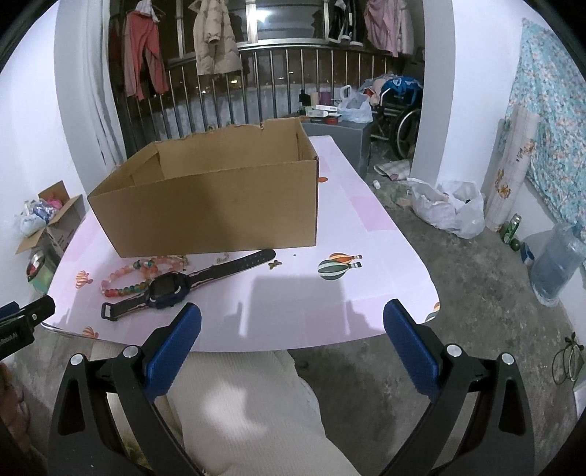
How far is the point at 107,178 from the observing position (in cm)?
24.6

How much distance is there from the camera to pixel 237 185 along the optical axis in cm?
21.0

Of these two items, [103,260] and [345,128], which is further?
[345,128]

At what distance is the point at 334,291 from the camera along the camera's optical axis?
0.729ft

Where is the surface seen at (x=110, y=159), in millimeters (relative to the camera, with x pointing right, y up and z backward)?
(-1174, 550, -1036)

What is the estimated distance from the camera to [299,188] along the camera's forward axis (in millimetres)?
218

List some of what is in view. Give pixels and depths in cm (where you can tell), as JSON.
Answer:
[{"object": "water jug", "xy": [557, 264]}, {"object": "pink table", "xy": [329, 293], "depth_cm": 22.1}, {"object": "open cardboard box", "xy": [219, 204], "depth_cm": 22.4}, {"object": "dark smartwatch", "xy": [169, 288], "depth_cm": 21.8}]

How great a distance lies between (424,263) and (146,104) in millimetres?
2720

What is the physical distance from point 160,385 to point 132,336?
0.18 metres

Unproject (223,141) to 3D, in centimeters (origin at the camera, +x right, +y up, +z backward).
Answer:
(-12.5, 19.1, -37.7)

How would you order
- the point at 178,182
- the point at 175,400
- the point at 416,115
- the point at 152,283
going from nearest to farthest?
the point at 175,400 < the point at 178,182 < the point at 152,283 < the point at 416,115

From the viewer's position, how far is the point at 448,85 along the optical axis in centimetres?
72.3

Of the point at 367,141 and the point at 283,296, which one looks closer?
the point at 283,296

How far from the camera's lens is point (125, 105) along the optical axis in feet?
4.84

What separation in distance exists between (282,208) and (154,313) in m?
0.18

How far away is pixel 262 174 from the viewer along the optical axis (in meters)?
0.20

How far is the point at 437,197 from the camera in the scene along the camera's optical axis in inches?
39.82

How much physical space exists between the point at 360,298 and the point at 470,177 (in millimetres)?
1399
